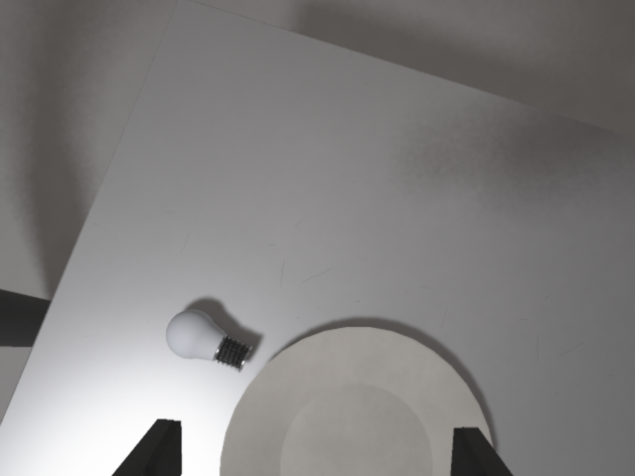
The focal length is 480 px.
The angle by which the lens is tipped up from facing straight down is 14 deg.
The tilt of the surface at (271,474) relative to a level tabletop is 18 deg.
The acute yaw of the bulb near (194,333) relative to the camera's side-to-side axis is 25 deg.
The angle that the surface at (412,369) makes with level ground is 22 deg.
